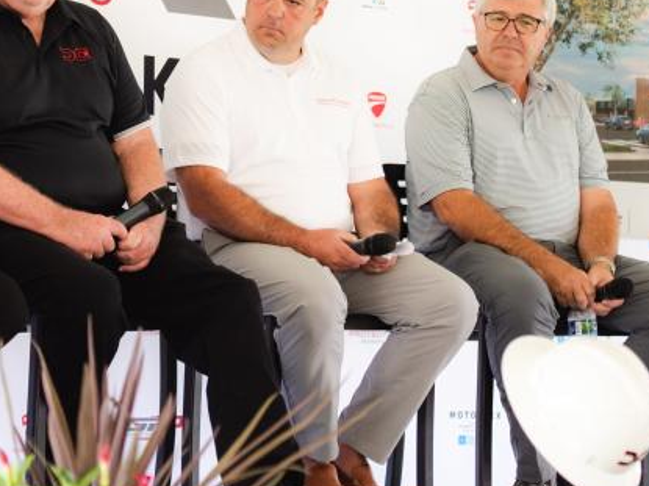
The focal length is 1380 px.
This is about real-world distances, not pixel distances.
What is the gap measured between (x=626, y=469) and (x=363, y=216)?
2.12m

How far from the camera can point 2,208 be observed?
116 inches

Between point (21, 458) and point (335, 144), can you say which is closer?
point (21, 458)

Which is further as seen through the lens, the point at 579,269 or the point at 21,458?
the point at 579,269

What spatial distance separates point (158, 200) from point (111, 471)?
1643mm

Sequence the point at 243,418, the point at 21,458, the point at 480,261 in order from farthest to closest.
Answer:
the point at 480,261 > the point at 243,418 > the point at 21,458

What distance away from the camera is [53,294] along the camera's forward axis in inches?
110

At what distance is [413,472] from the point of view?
14.2ft

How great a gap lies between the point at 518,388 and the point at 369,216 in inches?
81.3

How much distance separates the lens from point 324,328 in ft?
10.1

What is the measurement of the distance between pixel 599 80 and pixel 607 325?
3.29ft

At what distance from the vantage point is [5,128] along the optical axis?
3060 mm

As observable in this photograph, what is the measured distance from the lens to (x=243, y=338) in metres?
2.91

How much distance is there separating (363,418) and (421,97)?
1.02 m

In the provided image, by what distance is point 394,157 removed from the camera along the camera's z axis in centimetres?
423

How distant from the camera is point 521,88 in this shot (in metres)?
3.96

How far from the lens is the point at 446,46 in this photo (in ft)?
14.2

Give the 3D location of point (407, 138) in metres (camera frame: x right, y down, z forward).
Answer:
(0.23, -0.29, 3.83)

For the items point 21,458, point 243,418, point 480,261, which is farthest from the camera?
point 480,261

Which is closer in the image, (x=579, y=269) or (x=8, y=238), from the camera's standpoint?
(x=8, y=238)

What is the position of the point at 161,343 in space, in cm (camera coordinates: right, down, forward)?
(-36, 22, 303)

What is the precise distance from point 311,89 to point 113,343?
42.8 inches

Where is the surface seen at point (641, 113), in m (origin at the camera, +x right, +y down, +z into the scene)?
(1.01, -0.41, 4.45)
